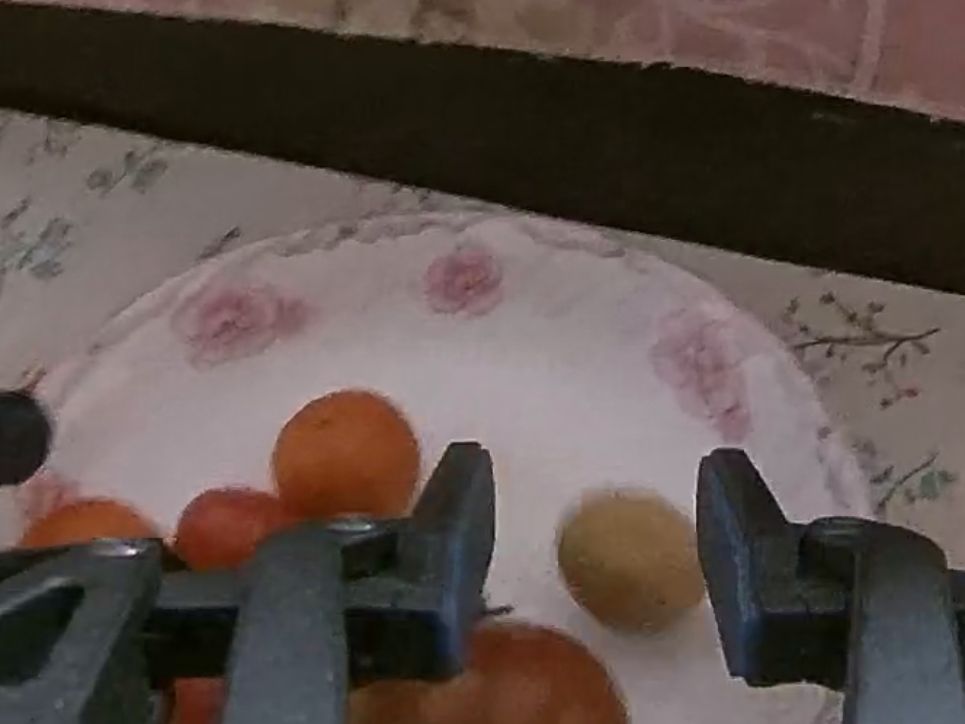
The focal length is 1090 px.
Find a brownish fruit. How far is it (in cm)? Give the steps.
Position in the image: (625, 547)
Opposite edges: (615, 491), (643, 632)
Span in pixels = sqrt((643 - 615)**2 + (632 - 491)**2) = 144 px
Real span ~ 2.8 cm
Distance = focal length * real span / span in pixels = 1090 * 2.8 / 144 = 21.2 cm
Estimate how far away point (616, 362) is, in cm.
24.7
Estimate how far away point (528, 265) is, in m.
0.26
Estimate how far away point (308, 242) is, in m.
0.26
